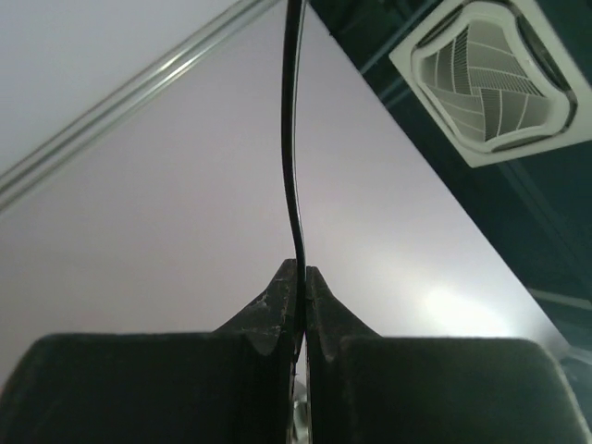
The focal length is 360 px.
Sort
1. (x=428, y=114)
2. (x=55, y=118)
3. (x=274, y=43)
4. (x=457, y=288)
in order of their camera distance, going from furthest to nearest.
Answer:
(x=428, y=114) → (x=457, y=288) → (x=274, y=43) → (x=55, y=118)

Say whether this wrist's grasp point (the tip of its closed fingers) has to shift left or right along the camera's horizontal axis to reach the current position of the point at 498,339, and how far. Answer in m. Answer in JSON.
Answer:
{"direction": "right", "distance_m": 0.019}

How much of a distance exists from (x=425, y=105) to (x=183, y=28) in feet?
7.12

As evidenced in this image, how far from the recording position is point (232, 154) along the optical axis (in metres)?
0.67

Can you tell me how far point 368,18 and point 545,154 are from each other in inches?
57.33

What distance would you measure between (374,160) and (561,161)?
6.347 ft

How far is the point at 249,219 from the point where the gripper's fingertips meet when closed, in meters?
0.53

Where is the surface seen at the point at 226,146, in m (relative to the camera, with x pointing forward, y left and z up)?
(0.662, 0.138, 0.144)

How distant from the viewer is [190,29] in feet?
1.98

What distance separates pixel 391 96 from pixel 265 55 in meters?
2.44

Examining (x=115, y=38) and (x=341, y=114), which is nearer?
(x=115, y=38)

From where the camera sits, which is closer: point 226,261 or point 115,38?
point 115,38

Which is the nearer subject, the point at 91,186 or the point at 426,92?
the point at 91,186

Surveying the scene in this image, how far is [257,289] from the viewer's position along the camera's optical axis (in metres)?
0.68

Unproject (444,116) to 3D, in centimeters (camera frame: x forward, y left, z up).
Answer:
(238.9, -94.9, 72.6)

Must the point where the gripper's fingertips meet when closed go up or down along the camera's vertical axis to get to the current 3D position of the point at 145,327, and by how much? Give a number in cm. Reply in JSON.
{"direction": "down", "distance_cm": 16.2}

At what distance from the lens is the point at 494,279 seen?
0.81 m

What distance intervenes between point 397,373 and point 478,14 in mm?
2170

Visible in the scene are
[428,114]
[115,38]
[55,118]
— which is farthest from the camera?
[428,114]

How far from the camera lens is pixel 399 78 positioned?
267.8 centimetres

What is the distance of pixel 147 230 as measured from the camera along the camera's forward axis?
24.86 inches

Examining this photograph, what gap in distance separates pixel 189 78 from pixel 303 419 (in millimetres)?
676

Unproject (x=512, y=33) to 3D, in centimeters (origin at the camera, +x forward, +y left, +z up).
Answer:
(167.1, -98.9, 89.7)

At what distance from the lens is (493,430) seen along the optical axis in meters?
0.03

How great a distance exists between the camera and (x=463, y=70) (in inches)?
79.21

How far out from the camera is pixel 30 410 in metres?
0.03

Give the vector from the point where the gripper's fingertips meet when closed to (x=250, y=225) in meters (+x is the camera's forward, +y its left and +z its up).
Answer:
(0.524, 0.095, 0.019)
